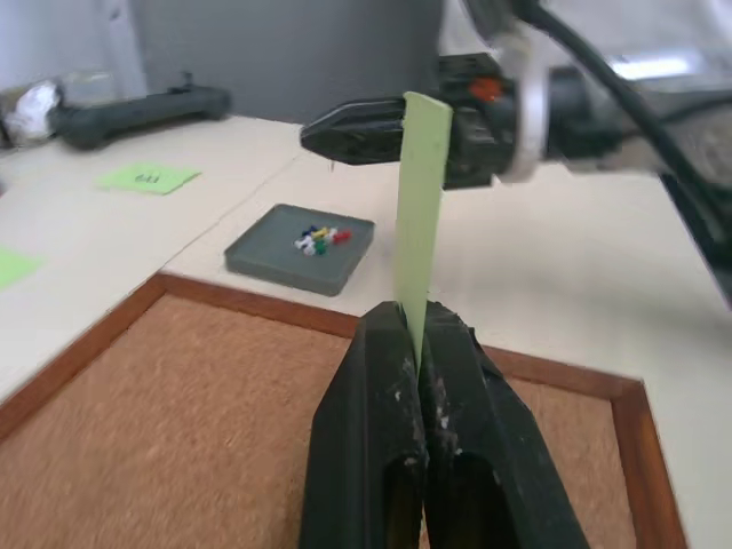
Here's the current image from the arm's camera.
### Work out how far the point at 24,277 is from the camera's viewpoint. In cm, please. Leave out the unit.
31.0

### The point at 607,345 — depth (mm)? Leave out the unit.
265

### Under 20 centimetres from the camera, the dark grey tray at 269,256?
No

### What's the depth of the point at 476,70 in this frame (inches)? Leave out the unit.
8.8

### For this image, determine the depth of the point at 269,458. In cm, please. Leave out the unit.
19.4

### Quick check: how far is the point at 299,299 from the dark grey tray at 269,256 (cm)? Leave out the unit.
5.5

